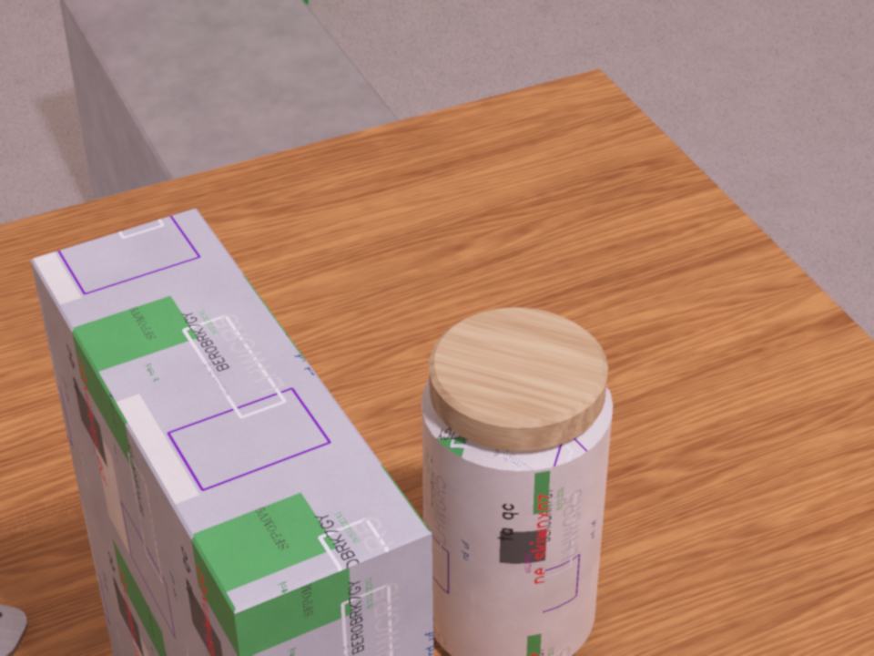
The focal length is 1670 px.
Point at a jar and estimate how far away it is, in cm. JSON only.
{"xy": [515, 482], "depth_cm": 58.3}
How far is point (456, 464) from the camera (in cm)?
58.9
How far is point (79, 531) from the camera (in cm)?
72.0
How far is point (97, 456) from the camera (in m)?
0.513
